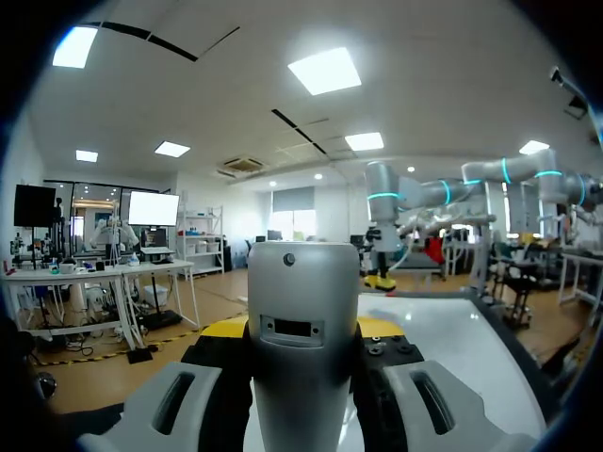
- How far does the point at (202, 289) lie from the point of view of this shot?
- 3.2 meters from the camera.
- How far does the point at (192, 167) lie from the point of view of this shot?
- 4.0 meters from the camera.
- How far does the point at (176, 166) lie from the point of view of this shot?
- 3.7 meters from the camera.
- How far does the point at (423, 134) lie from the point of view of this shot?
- 2.6 meters from the camera.
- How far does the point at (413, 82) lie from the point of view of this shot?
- 1.5 meters from the camera.
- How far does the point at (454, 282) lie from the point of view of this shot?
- 3.1 meters from the camera.
